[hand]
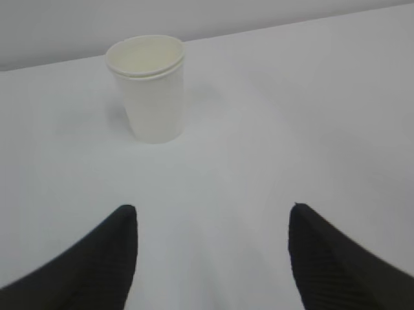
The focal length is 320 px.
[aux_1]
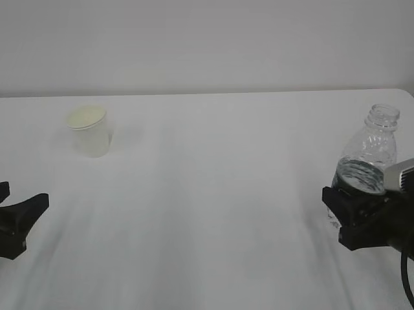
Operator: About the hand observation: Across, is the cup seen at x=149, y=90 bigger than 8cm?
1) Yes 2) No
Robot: 2
